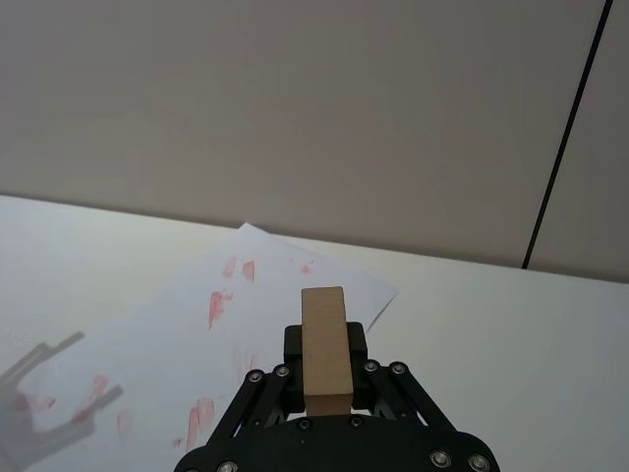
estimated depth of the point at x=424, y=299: 14.4 inches.
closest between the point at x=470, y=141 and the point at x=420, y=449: The point at x=420, y=449.
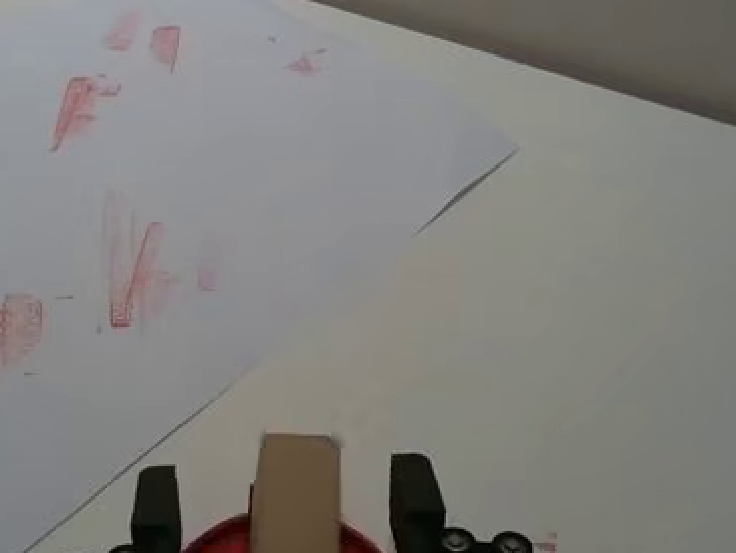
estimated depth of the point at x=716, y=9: 13.8 inches.
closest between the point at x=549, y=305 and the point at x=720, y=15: The point at x=549, y=305.
